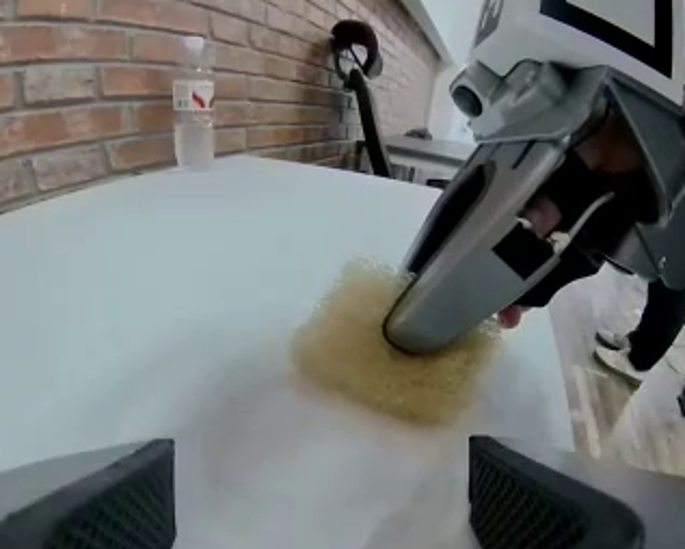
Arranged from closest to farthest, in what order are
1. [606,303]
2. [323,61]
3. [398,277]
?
[398,277] → [323,61] → [606,303]

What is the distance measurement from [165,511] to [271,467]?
0.166 feet

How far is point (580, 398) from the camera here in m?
1.096

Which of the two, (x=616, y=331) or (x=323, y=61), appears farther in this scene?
(x=616, y=331)

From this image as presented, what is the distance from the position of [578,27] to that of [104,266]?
1.004ft

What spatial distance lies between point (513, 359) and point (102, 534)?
0.202m

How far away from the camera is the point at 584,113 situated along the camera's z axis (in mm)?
84

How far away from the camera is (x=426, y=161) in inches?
50.67

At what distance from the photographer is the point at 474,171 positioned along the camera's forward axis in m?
0.154

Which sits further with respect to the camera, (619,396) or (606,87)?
(619,396)

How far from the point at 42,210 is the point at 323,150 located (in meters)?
0.911

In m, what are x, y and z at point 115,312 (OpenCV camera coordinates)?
(-0.142, 0.023, 0.179)

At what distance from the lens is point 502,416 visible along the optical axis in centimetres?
14.3

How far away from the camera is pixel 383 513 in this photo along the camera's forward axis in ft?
0.327

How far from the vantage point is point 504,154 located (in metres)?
0.128

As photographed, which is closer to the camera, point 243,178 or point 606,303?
point 243,178

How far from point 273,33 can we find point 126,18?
40.9 centimetres

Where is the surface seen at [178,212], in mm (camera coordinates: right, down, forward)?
(-186, -71, 344)

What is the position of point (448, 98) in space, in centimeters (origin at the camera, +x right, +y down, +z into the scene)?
(94.0, -155.9, 265.4)

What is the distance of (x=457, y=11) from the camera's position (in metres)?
1.957

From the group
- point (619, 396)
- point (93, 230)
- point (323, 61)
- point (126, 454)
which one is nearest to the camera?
point (126, 454)

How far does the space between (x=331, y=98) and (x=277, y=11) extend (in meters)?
0.397

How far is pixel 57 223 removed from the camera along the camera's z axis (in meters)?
0.292
